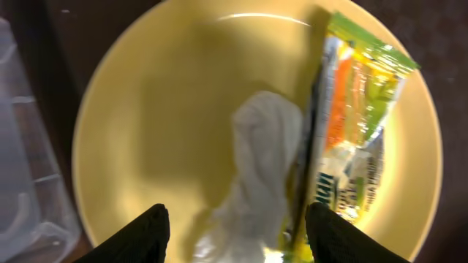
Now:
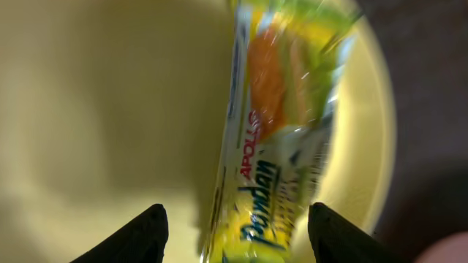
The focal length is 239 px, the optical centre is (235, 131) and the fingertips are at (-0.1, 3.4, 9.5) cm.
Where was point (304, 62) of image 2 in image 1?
[366, 91]
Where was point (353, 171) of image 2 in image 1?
[403, 200]
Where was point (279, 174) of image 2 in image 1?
[337, 184]
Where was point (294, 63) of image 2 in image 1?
[357, 91]
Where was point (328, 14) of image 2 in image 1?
[396, 58]
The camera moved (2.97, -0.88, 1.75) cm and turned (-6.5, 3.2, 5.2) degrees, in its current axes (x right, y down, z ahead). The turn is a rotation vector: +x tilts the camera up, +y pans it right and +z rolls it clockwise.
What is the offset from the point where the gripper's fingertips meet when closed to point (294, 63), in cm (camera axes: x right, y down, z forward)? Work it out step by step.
Same point in image 1: (357, 91)
Lens distortion: small
Without the rotation = (357, 91) rotated by (6.5, -3.2, -5.2) degrees = (338, 53)
Parallax in x = 338 - 294 = 44 px
Pixels from centre = 338 - 235 = 103 px
Depth = (focal length * move right - pixels from centre * move ahead) / parallax = (239 * 2.97 - 103 * 1.75) / 44 = (709.83 - 180.25) / 44 = 529.58 / 44 = 12.0 cm
Right of the camera = (x - centre x) * depth / focal length = (294 - 235) * 12.0 / 239 = 3.0 cm
Down from the camera = (y - centre y) * depth / focal length = (63 - 131) * 12.0 / 239 = -3.4 cm
From the fingertips = (right, down, depth) - fingertips = (3.0, -3.4, 12.0) - (-0.1, 3.4, 9.5) = (3.1, -6.8, 2.5) cm
Between the fingers? no
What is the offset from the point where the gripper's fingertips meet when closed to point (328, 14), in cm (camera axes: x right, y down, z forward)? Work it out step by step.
Same point in image 1: (396, 58)
Lens distortion: small
Without the rotation = (396, 58) rotated by (6.5, -3.2, -5.2) degrees = (375, 16)
Parallax in x = 375 - 328 = 47 px
Pixels from centre = 375 - 235 = 140 px
Depth = (focal length * move right - pixels from centre * move ahead) / parallax = (239 * 2.97 - 140 * 1.75) / 47 = (709.83 - 245) / 47 = 464.83 / 47 = 9.9 cm
Right of the camera = (x - centre x) * depth / focal length = (328 - 235) * 9.9 / 239 = 3.9 cm
Down from the camera = (y - centre y) * depth / focal length = (14 - 131) * 9.9 / 239 = -4.8 cm
From the fingertips = (right, down, depth) - fingertips = (3.9, -4.8, 9.9) - (-0.1, 3.4, 9.5) = (4.0, -8.2, 0.4) cm
Between the fingers? no
